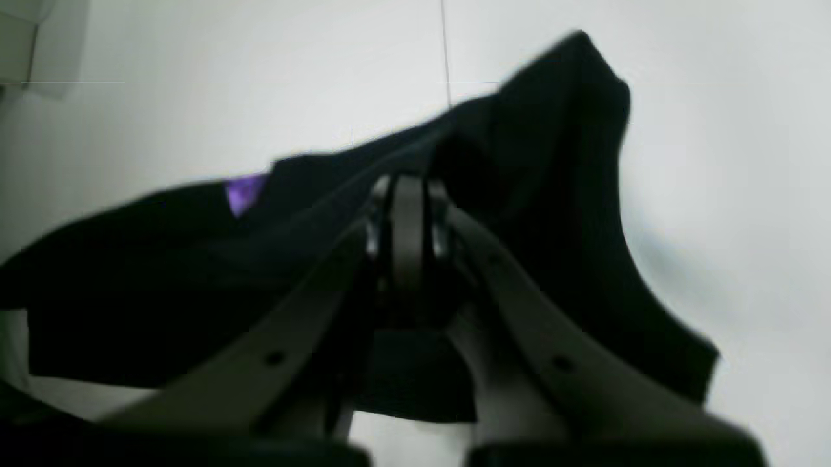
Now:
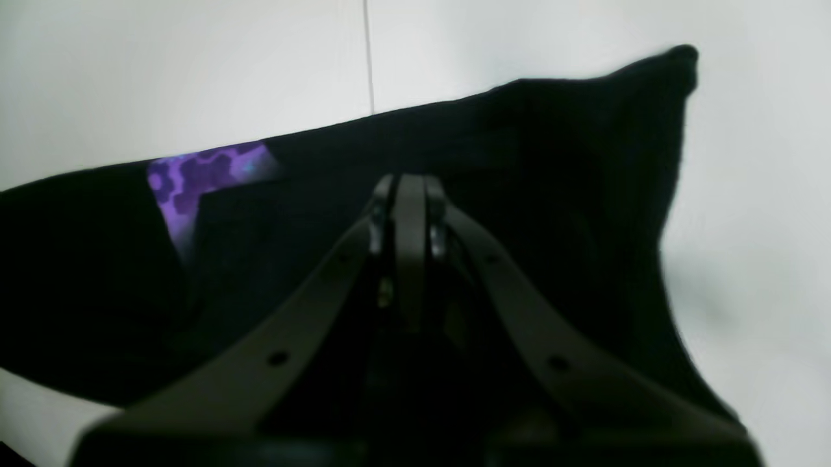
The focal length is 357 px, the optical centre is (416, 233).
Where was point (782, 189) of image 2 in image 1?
[812, 146]
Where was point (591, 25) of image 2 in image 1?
[629, 21]
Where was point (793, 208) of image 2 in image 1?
[824, 162]
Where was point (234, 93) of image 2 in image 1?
[331, 99]
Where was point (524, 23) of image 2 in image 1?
[571, 24]
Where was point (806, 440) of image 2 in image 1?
out of view
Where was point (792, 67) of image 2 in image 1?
[812, 41]
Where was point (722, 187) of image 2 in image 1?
[756, 148]
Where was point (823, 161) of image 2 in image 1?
out of view
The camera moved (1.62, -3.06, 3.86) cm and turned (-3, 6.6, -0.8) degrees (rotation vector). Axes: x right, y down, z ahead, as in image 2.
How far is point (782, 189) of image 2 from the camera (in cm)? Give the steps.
Same point in image 1: (812, 146)
Lens distortion: too large to triangulate
Depth ≈ 15.1 cm
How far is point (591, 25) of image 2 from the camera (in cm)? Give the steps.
Same point in image 1: (629, 21)
Lens distortion: small
Without the rotation = (629, 21) rotated by (3, -6.6, 0.8) degrees = (585, 11)
Shift in y = 11 - 25 = -14 px
Pixels from centre = 11 - 233 = -222 px
Depth = (focal length × move down - pixels from centre × move ahead) / shift = (357 × (-3.06) - (-222) × 3.86) / (-14) = (-1092.42 - (-856.92)) / (-14) = -235.5 / (-14) = 16.8 cm
